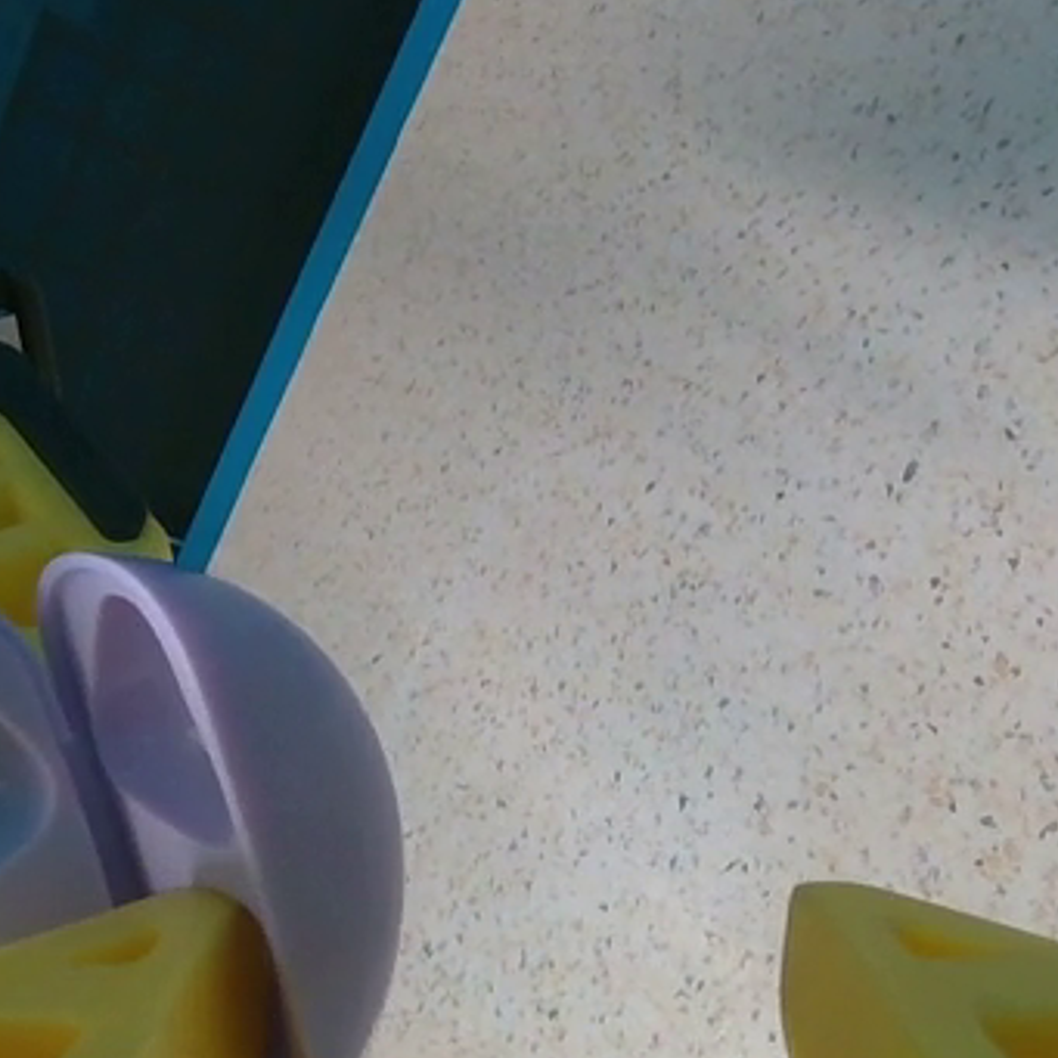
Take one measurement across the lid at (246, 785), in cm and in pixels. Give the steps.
True size ≈ 3.9 cm
Endpoints: (147, 561), (364, 1049)
Apparent size = √((364 - 147)² + (1049 - 561)²) = 534 px
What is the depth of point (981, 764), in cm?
25.6
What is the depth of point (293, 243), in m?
0.696
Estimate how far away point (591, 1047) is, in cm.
32.5
